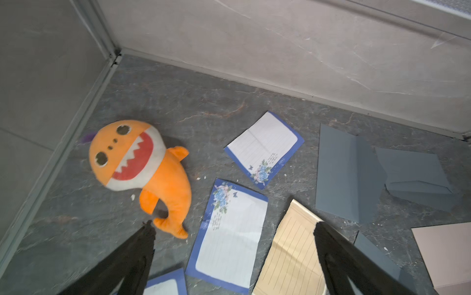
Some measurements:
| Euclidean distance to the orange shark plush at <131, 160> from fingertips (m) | 0.248 |
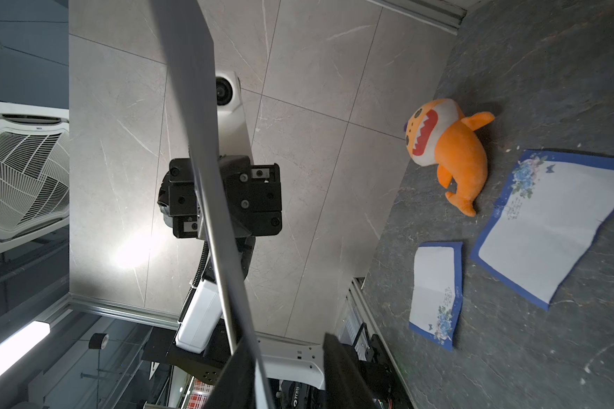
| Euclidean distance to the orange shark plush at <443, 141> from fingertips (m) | 0.448 |
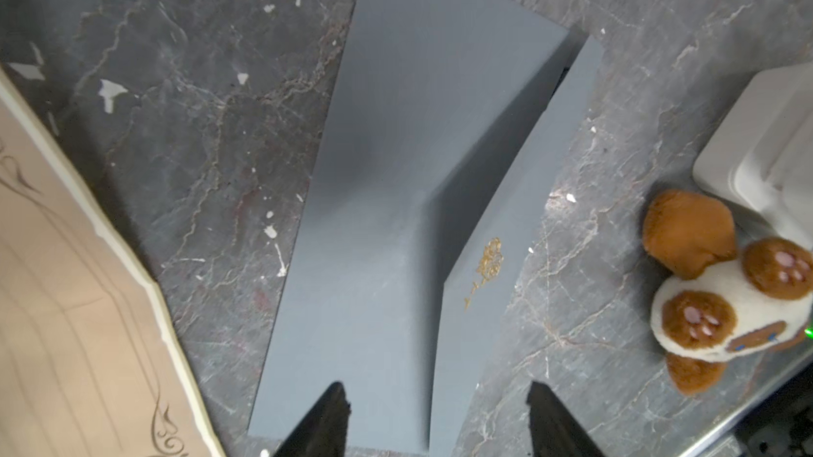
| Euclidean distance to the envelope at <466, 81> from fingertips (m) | 0.114 |
